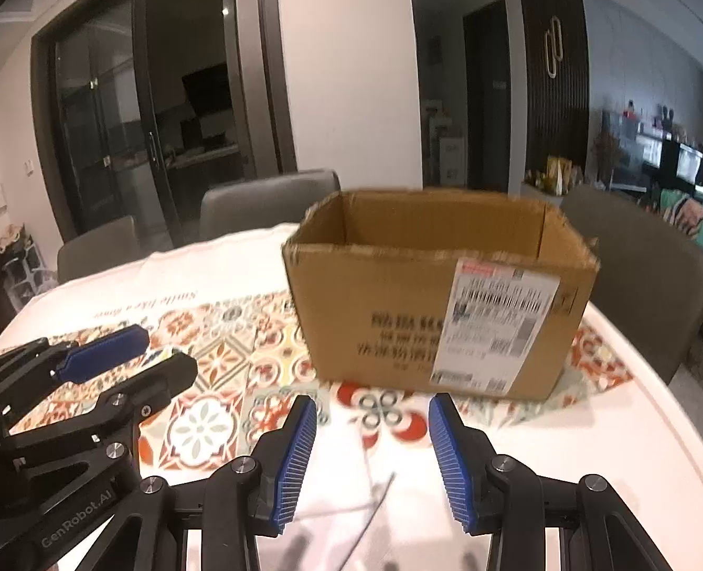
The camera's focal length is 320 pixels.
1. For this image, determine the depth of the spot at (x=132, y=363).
Approximately 372 mm
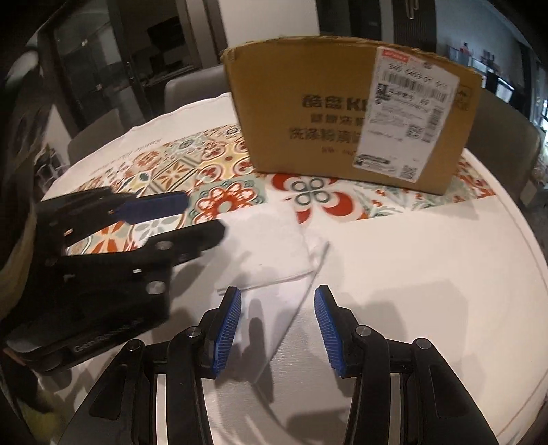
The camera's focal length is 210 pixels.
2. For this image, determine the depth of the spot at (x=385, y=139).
Approximately 160 mm
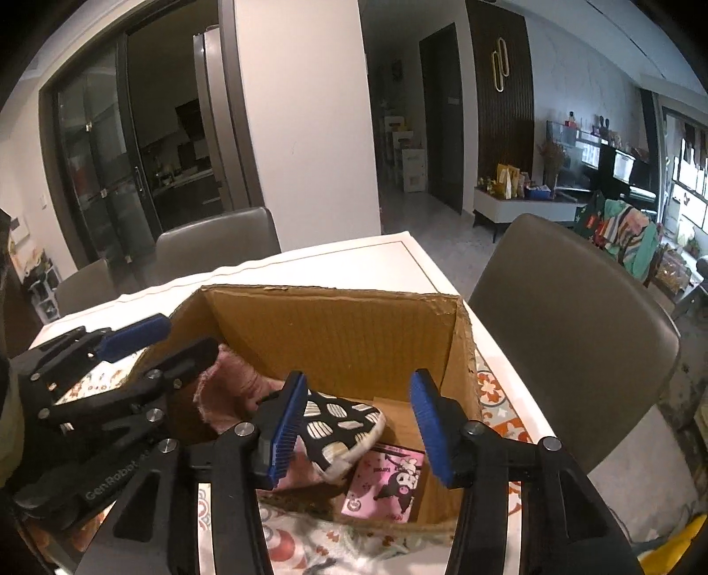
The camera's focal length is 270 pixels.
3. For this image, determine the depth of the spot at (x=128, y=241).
Approximately 1454 mm
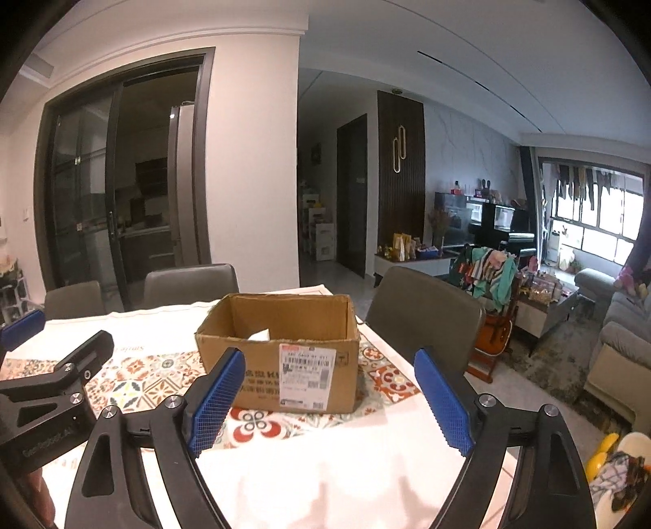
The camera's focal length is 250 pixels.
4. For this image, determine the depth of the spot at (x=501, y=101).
Approximately 2058 mm
